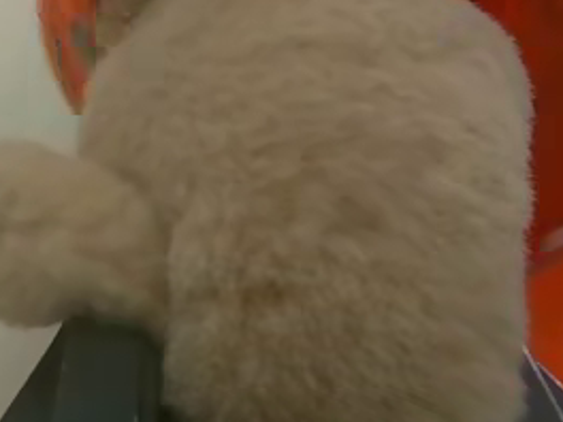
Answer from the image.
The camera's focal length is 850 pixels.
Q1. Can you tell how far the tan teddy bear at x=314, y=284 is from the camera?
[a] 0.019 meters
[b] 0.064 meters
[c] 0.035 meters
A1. b

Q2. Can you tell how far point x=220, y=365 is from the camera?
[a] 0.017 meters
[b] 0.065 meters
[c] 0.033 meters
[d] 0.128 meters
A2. b

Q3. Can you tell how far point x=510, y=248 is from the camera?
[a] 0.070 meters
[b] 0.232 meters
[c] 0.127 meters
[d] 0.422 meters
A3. a

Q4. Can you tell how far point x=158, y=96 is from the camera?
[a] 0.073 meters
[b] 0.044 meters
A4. a

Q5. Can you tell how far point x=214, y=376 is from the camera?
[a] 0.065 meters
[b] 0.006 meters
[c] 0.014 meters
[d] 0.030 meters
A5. a

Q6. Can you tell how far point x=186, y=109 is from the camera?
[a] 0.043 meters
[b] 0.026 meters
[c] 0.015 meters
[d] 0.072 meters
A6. d

